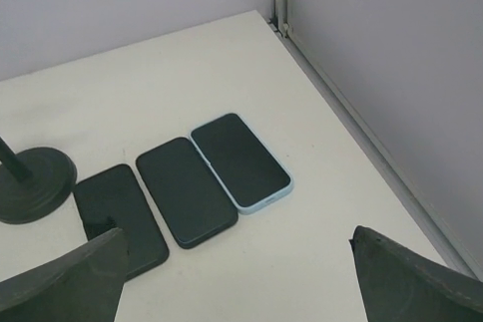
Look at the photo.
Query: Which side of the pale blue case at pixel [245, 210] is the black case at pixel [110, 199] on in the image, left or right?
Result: left
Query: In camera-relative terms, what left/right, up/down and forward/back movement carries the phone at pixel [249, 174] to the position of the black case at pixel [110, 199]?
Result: left by 0.16 m, down by 0.03 m, back by 0.00 m
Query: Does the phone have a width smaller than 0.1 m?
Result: yes
